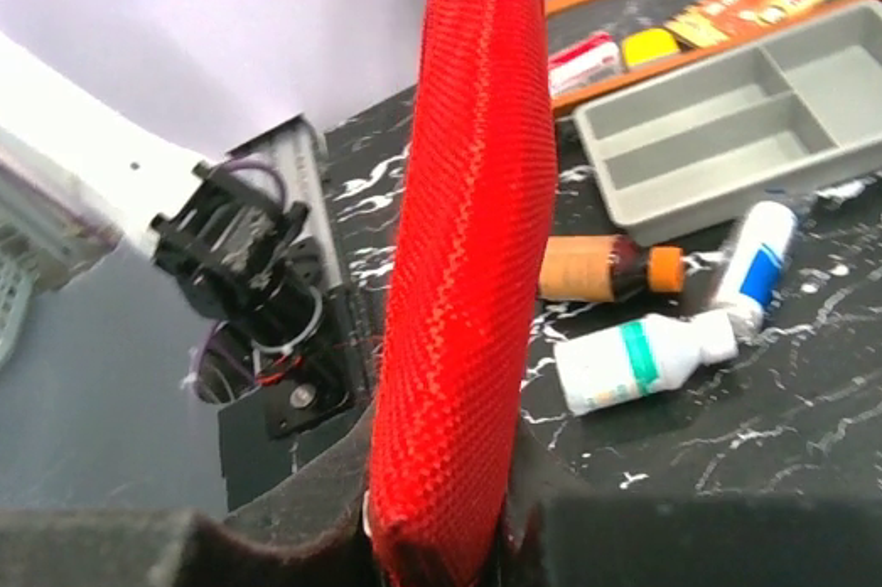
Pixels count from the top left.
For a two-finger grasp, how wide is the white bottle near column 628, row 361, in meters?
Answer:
0.042 m
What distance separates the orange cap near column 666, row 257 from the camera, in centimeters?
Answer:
41.3 cm
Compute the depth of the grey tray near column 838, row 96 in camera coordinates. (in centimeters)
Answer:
48.7 cm
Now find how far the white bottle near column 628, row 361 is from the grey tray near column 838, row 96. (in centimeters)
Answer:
28.7 cm
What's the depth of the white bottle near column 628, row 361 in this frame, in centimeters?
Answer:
37.3 cm
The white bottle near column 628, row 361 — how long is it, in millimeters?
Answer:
101 mm
